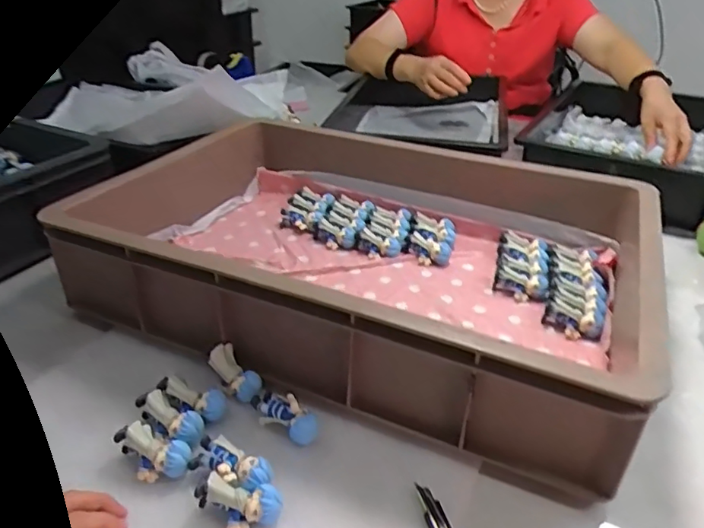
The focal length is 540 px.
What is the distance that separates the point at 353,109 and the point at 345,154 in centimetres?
43.0

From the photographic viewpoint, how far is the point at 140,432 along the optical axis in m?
0.440

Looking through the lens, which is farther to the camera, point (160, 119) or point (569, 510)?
point (160, 119)

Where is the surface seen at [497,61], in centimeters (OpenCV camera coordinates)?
(33.7, -46.9, 123.9)

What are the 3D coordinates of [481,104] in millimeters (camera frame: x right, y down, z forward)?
(290, -356, 1196)

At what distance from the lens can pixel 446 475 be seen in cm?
43.6

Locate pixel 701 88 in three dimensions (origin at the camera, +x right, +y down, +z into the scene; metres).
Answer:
(0.802, -0.402, 1.229)

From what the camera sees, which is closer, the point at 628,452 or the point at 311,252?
the point at 628,452

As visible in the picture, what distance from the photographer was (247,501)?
1.301ft

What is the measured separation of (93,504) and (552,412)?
0.337 metres

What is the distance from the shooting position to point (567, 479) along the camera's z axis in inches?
16.19

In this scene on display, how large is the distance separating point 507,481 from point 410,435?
0.283 feet

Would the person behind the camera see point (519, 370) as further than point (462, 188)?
No

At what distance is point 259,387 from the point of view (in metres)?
0.507

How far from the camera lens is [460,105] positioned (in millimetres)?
1201

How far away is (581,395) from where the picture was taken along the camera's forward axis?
1.217 ft

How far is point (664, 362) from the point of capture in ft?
1.222

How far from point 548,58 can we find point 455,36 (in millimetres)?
225

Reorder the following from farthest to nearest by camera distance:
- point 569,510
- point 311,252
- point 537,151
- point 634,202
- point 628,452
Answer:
point 537,151 > point 311,252 > point 634,202 > point 569,510 > point 628,452

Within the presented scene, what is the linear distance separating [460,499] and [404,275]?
325mm

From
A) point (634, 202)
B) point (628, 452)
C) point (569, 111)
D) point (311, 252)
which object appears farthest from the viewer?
point (569, 111)

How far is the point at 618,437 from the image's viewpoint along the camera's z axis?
14.72 inches

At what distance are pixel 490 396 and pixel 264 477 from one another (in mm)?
184
